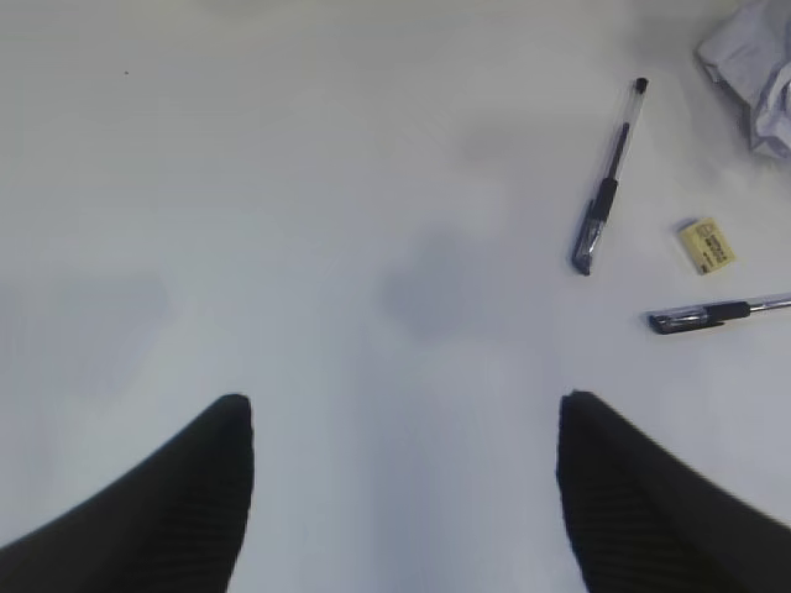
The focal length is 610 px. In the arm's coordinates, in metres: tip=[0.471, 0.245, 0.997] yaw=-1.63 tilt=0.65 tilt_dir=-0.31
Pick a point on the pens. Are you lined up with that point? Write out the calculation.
Pens: at (606, 187)
Going straight down, the gripper lands at: (324, 435)
Gap right in the picture ≈ 0.174 m
Gap up in the picture ≈ 0.157 m
Picture right, in the arm's axes = (cos(yaw), sin(yaw)) = (cos(-1.63), sin(-1.63)) = (-0.059, -0.998)
Picture up, in the arm's axes = (-sin(yaw), cos(yaw)) = (0.998, -0.059)
Move = gap right · picture right + gap up · picture up = 0.174 · (-0.059, -0.998) + 0.157 · (0.998, -0.059) = (0.146, -0.183) m
New position = tip + move = (0.471, 0.245) + (0.146, -0.183) = (0.617, 0.062) m
Distance to move = √(0.146² + (-0.183)²) = 0.234 m
Lined up (within 0.02 m)? 0.234 ≥ 0.02, so no
